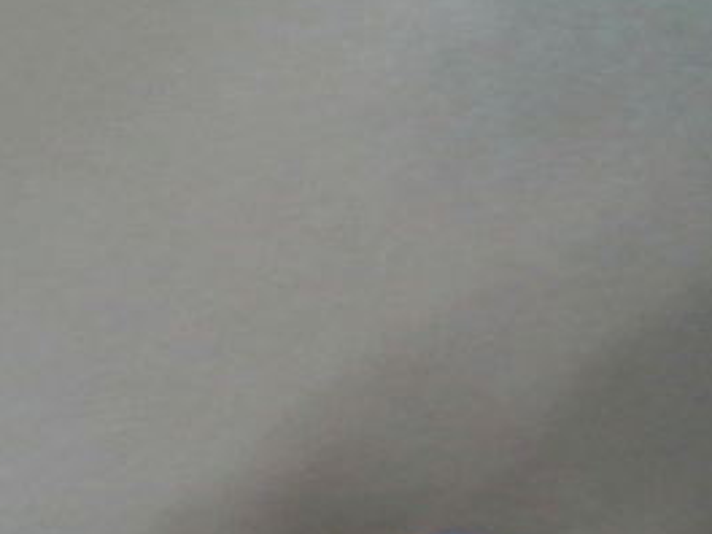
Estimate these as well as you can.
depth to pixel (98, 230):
20.3cm
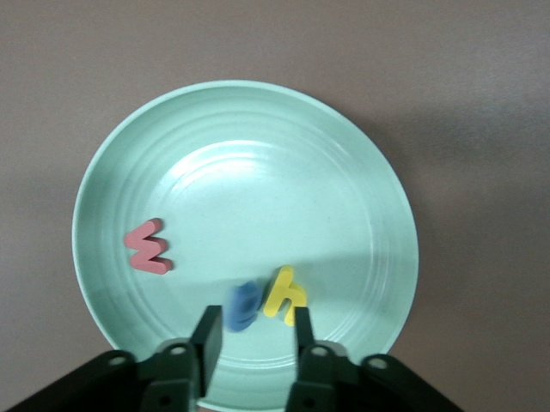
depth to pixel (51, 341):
24.8cm
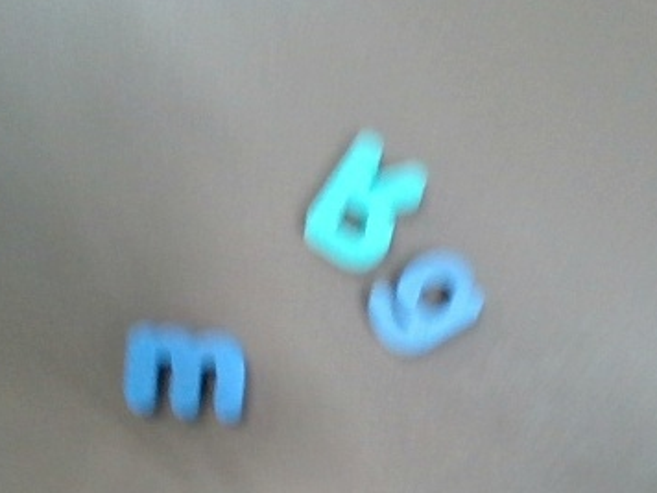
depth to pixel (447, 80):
23.1cm
